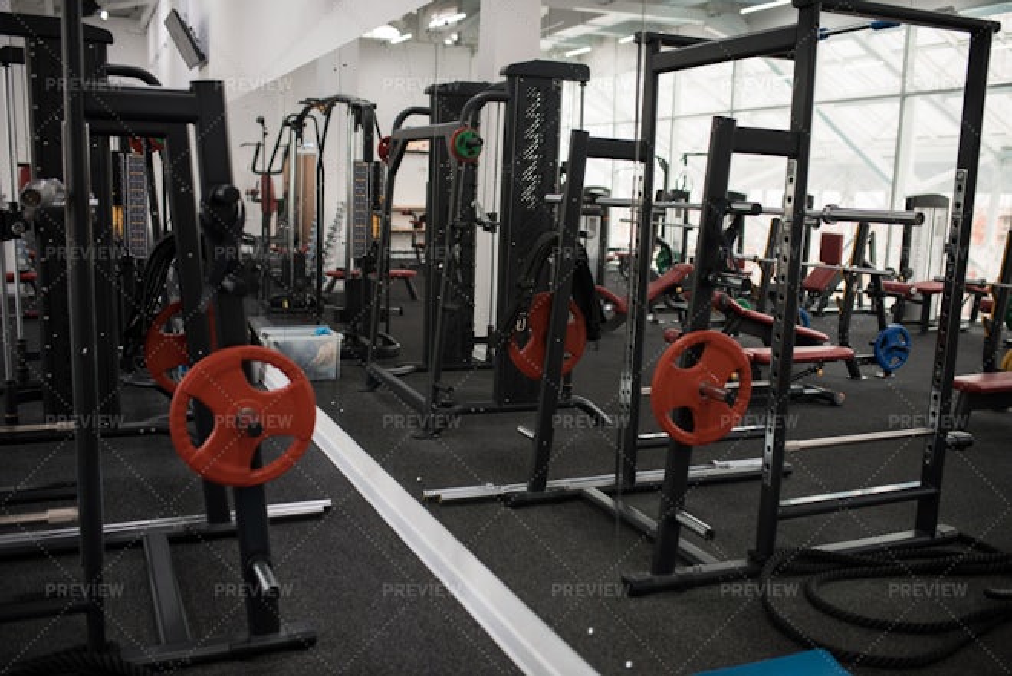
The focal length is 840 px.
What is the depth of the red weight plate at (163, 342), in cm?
269.3
